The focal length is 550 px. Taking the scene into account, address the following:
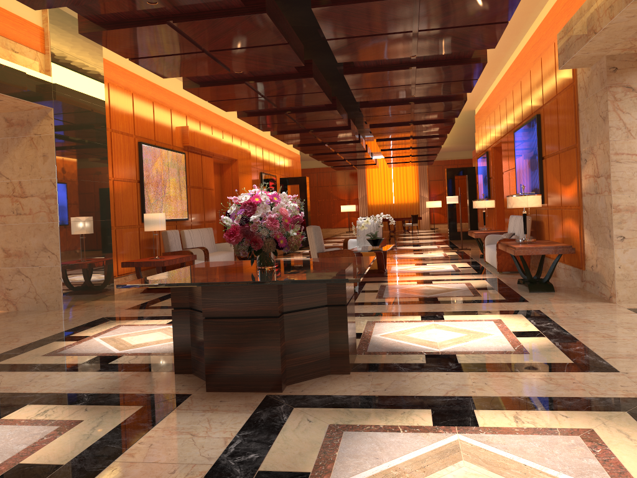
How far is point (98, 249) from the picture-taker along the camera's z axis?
840 cm

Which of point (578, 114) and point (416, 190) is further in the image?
point (416, 190)

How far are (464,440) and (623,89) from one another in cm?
490

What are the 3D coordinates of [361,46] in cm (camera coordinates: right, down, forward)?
(55, -221, 713)

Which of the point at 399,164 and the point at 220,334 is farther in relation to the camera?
the point at 399,164

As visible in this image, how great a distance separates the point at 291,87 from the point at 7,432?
7145mm

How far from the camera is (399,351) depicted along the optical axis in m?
4.46

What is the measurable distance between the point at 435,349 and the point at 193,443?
2296 mm

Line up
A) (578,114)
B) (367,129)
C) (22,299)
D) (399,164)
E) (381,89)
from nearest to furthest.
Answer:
(578,114)
(22,299)
(381,89)
(367,129)
(399,164)

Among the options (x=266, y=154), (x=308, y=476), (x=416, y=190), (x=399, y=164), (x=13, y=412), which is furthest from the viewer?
(x=416, y=190)

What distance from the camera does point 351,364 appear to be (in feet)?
13.2

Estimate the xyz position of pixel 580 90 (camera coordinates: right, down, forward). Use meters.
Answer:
(3.31, -1.60, 6.98)

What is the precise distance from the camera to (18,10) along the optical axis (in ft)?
23.1

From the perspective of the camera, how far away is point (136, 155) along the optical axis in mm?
9834

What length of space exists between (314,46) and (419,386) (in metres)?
7.66

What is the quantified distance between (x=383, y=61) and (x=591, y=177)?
337cm

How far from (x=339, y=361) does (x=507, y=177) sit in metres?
9.22

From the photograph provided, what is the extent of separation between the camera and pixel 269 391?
3.59 meters

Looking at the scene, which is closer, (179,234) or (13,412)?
(13,412)

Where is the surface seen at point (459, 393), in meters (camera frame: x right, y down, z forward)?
(0.87, 1.09, 3.40)

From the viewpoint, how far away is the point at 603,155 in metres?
6.27

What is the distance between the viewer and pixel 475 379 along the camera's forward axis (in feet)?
12.0

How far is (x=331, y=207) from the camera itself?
31424 millimetres
